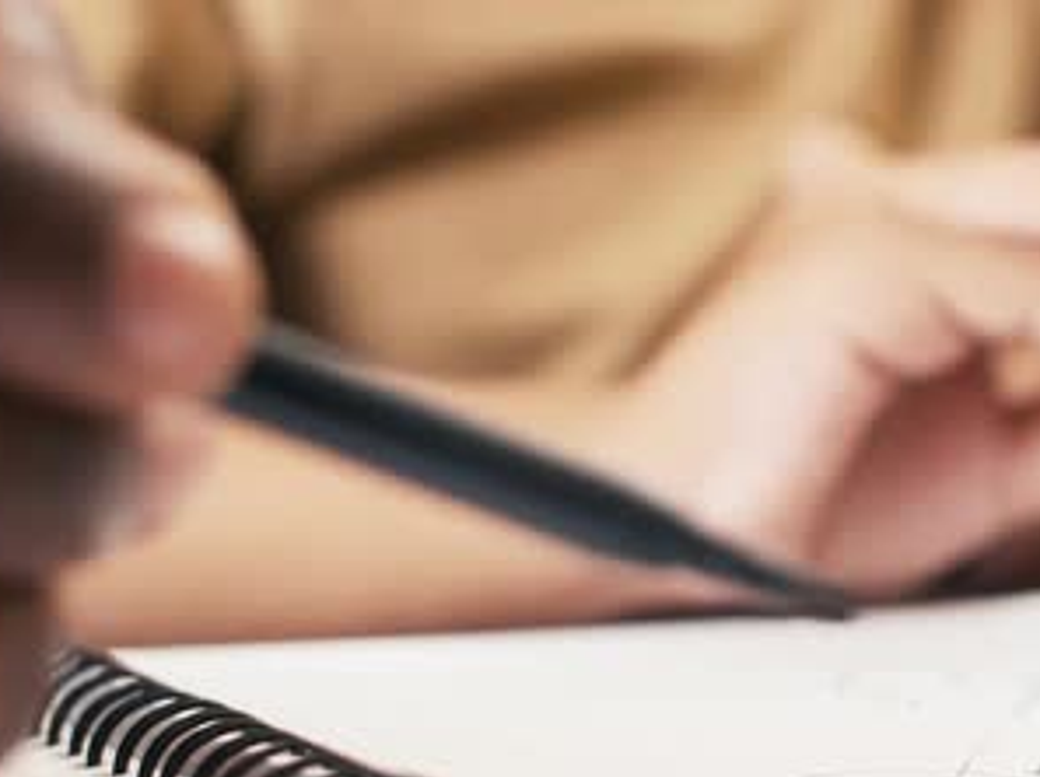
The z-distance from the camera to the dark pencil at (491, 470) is twenty inches.
